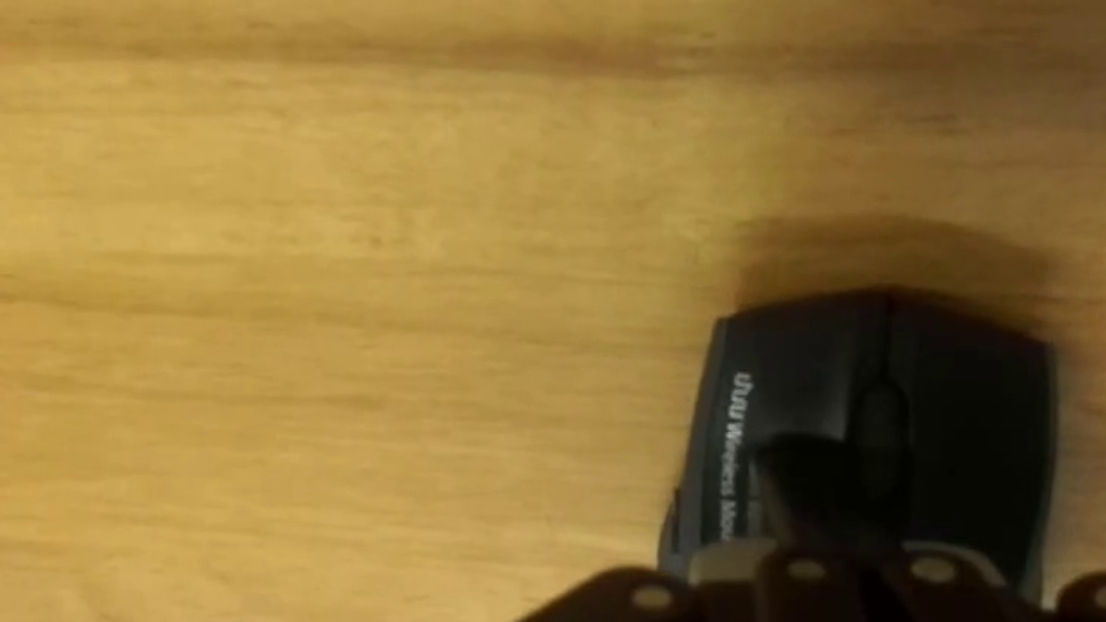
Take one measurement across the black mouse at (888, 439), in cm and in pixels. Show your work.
Real span ≈ 5.6 cm
Edge pixels: (690, 425), (1057, 451)
Span in the image = sqrt((1057 - 690)^2 + (451 - 425)^2) = 368 px
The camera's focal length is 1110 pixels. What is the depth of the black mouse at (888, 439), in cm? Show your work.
Depth = focal length * real span / span in the image = 1110 * 5.6 / 368 = 16.9 cm
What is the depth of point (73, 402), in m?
0.228
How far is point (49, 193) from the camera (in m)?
0.198
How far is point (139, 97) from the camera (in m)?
0.184
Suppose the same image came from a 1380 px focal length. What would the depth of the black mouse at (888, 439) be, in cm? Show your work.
Depth = focal length * real span / span in the image = 1380 * 5.6 / 368 = 21.0 cm
